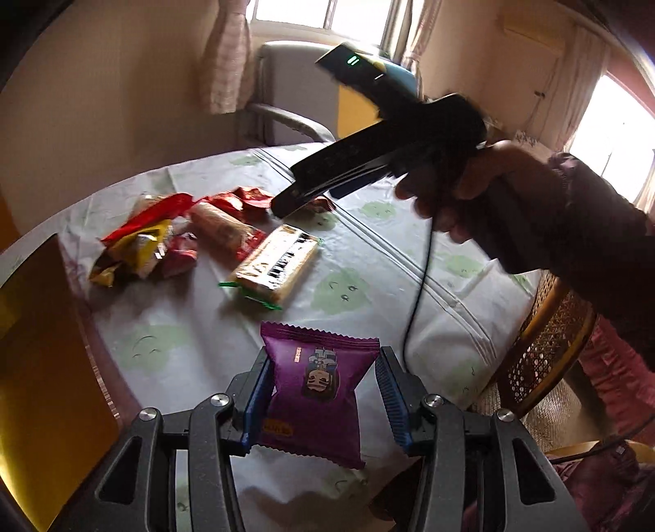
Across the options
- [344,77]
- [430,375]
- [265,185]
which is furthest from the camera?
[265,185]

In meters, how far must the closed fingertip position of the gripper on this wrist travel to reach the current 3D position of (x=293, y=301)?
0.096

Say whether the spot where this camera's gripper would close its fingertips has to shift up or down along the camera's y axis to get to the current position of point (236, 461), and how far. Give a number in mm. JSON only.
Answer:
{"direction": "down", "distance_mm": 79}

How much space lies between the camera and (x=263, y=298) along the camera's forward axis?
210 millimetres

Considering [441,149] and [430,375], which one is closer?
[441,149]

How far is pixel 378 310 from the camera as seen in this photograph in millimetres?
230

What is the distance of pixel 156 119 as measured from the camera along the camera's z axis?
79.5 cm

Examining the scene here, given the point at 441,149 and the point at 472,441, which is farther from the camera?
the point at 441,149

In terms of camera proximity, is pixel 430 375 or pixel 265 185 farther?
pixel 265 185

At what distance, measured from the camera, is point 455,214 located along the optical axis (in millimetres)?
153

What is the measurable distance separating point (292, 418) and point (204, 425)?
0.046 m

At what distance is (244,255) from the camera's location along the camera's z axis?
240 millimetres

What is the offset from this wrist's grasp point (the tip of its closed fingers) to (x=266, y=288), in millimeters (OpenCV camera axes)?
(-49, -33, 76)

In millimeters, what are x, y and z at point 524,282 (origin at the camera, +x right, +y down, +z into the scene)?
(325, -5, 317)

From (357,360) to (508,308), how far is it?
0.273 metres

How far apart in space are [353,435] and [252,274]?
156mm

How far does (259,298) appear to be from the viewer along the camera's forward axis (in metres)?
0.211

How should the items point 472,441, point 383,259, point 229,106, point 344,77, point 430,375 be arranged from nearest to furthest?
point 472,441, point 344,77, point 430,375, point 383,259, point 229,106

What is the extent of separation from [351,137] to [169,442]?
6.74 inches

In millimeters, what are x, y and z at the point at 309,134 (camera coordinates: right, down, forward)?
(-51, -488, 709)

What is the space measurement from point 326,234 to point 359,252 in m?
0.046

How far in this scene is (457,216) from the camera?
15.3 centimetres

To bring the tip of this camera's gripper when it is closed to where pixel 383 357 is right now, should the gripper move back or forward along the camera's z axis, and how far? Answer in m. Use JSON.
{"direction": "back", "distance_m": 0.022}

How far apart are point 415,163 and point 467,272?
0.212 m

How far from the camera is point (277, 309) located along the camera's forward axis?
21.1 cm

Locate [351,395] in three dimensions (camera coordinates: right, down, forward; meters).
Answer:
(0.012, 0.049, 0.106)

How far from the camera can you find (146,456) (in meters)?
0.045
